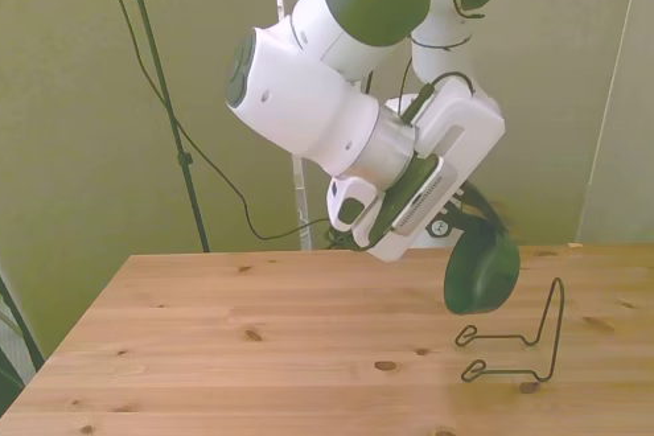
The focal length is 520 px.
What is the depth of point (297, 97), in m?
0.450
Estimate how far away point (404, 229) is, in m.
0.581
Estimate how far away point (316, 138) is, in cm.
47.2
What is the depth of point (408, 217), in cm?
57.2
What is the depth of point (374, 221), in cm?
57.2
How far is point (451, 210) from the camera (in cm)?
58.3
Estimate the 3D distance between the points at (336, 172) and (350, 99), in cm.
6.9
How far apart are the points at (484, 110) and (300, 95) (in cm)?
18.1
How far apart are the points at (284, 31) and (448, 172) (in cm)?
21.0
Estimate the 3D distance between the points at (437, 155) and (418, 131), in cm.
3.3
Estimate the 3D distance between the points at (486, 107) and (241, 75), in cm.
23.6
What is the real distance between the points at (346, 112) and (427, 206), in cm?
14.5
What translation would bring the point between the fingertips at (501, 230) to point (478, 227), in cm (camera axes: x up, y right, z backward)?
0.1, -3.2, 2.1
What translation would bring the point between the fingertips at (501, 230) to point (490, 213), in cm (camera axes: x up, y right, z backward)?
1.6, -2.1, 3.1
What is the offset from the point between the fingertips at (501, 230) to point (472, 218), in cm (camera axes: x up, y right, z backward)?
1.0, -4.1, 3.0
